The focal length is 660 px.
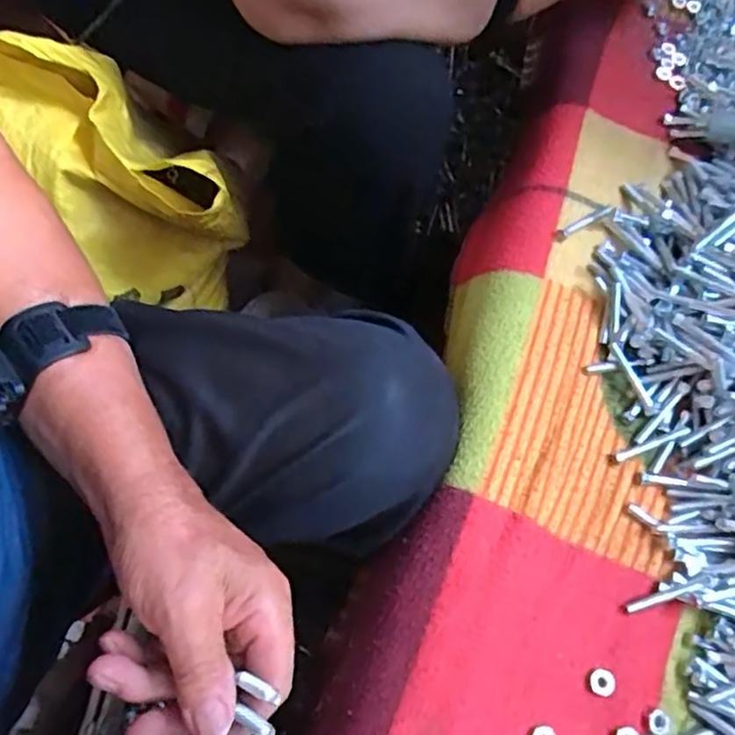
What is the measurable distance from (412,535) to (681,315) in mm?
250

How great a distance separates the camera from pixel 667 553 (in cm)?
43.9

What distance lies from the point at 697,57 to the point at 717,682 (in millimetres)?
532

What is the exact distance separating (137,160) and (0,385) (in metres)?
0.329

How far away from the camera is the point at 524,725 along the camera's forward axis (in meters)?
0.388

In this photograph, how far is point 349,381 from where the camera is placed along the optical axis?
1.238 feet

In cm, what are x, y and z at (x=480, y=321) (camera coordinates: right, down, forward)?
(8.4, -3.4, 49.3)

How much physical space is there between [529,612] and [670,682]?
10.1 centimetres

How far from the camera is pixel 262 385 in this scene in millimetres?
385

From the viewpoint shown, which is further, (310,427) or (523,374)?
(523,374)

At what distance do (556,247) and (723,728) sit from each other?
1.104 ft

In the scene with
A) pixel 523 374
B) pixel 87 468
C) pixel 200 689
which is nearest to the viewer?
pixel 200 689

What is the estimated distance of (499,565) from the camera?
1.340 feet

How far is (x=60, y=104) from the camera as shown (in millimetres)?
640

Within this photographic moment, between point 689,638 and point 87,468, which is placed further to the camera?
point 689,638

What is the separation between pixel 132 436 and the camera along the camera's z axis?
0.349 m

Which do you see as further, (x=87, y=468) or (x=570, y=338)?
(x=570, y=338)

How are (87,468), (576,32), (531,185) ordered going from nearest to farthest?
(87,468) → (531,185) → (576,32)

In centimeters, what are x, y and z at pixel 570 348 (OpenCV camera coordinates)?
(14.8, -1.4, 48.3)

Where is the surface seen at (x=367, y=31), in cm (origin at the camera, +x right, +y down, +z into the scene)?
(0.0, -24.0, 47.3)

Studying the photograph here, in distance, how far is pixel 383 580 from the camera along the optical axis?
41.8 cm

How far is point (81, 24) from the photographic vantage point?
2.254ft

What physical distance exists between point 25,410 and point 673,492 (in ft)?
1.345
